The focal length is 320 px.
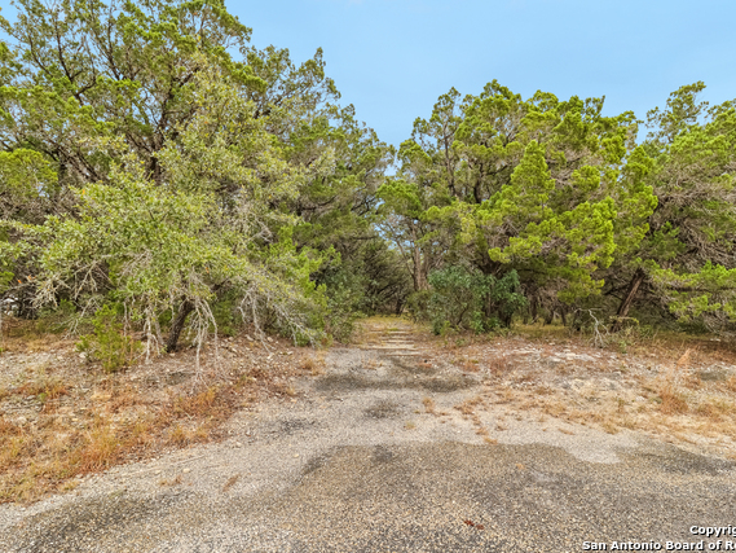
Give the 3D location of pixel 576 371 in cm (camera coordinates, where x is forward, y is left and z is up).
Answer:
(740, -499, -226)

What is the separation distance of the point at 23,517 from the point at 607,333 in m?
12.4

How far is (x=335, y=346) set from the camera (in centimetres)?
1081

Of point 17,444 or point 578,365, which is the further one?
point 578,365

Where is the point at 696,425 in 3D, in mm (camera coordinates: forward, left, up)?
(4763, -5137, -2324)

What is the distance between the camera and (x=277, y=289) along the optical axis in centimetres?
689

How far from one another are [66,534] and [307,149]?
12284 mm

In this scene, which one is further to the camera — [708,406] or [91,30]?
[91,30]

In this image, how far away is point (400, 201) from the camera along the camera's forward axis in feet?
40.6

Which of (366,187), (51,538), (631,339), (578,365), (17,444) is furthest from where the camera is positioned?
(366,187)

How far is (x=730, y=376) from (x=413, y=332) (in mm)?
9627

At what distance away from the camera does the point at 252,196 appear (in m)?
7.96

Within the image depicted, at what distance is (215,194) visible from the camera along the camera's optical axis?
7.04m

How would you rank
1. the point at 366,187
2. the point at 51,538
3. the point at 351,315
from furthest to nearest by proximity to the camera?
1. the point at 366,187
2. the point at 351,315
3. the point at 51,538

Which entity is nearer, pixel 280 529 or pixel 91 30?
pixel 280 529

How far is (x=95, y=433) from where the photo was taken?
4.30m

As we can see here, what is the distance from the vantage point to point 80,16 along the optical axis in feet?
32.0

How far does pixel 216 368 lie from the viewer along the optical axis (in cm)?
697

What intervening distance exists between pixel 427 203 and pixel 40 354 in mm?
12420

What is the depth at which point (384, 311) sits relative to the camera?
2617 centimetres

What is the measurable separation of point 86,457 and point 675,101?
2011 centimetres

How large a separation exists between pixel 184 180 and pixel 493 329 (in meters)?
10.3

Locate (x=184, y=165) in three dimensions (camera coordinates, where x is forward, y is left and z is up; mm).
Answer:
(6498, 3658, 2224)
